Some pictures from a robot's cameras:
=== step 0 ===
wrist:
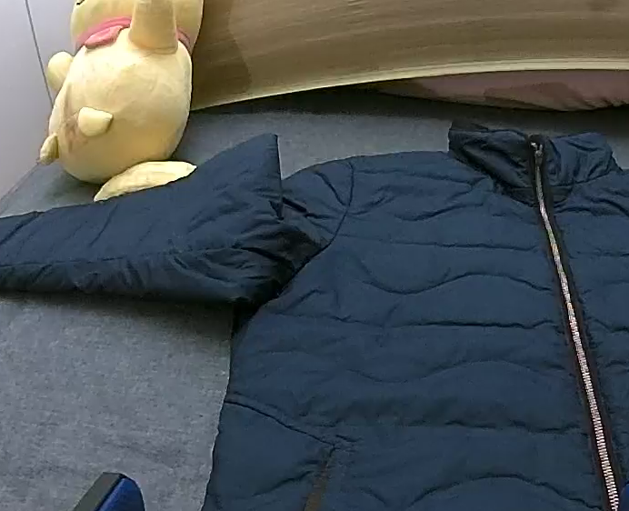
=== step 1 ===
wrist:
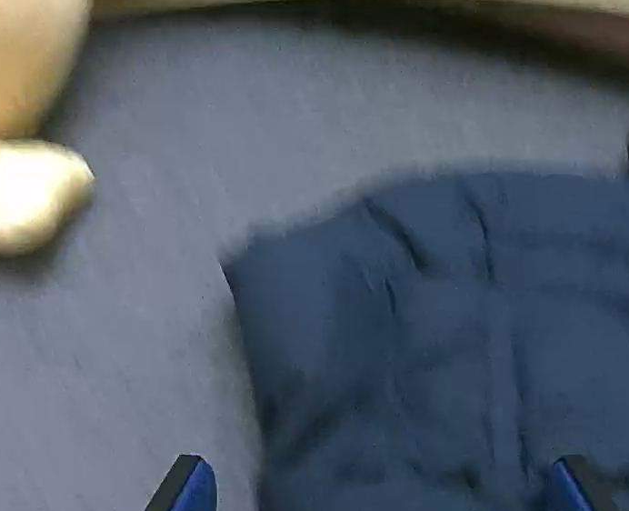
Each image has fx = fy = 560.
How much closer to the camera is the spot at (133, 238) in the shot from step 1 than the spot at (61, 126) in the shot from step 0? 40.8 cm
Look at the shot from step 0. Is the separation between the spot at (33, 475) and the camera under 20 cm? no
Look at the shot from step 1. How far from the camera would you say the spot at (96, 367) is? 17.7 cm
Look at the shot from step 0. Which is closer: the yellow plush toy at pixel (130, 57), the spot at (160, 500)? the spot at (160, 500)
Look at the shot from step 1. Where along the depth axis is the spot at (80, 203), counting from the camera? 22.9 cm
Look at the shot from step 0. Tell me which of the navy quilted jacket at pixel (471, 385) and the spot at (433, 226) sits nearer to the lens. the navy quilted jacket at pixel (471, 385)
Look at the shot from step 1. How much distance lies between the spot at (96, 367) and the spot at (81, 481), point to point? 4.1 cm
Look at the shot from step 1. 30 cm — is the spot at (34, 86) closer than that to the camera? yes
